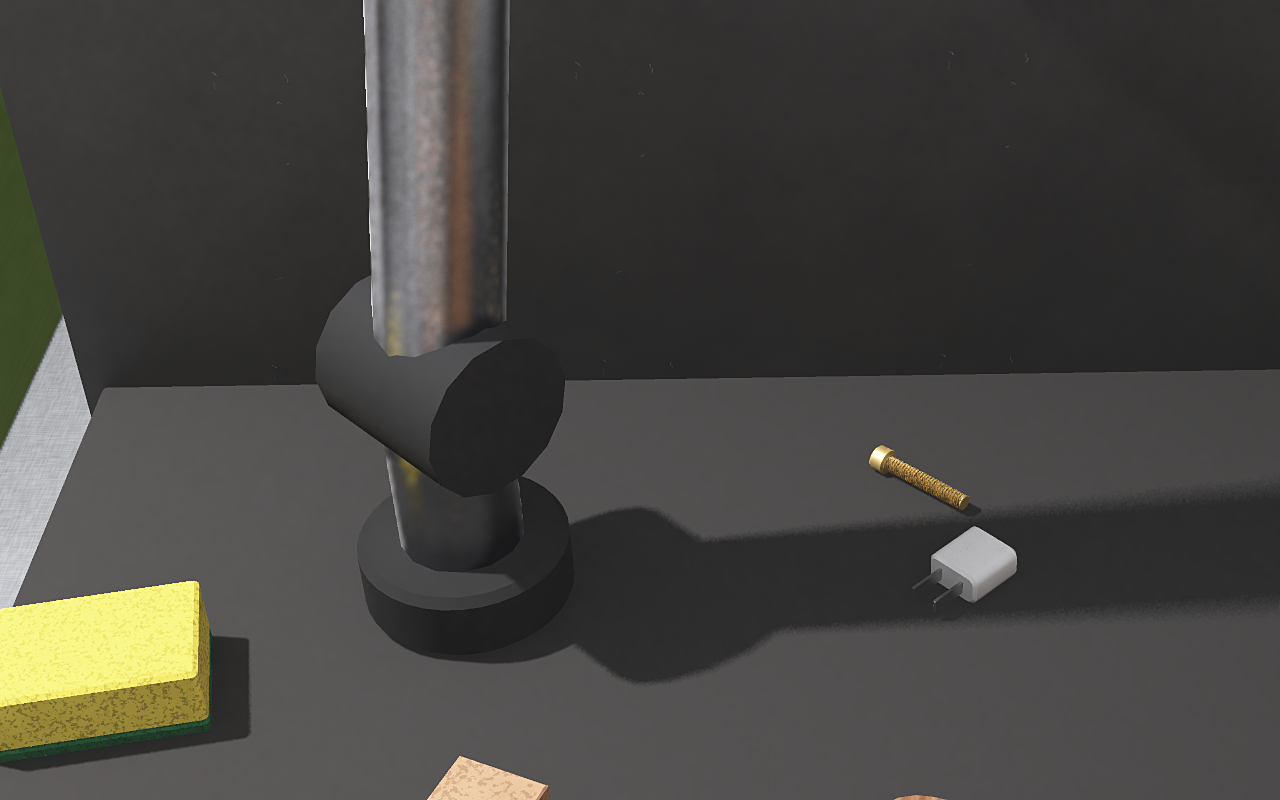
Comparing how far the surface at column 25, row 491 and the bolt at pixel column 916, row 477 are from the camera, the farther is the surface at column 25, row 491.
Measured from the camera, the plug at pixel column 969, row 567 is 39 in away.
Measured from the camera, the surface at column 666, row 236 is 43 in away.
Seen from the camera, the surface at column 211, row 717 lies at a depth of 38 in.
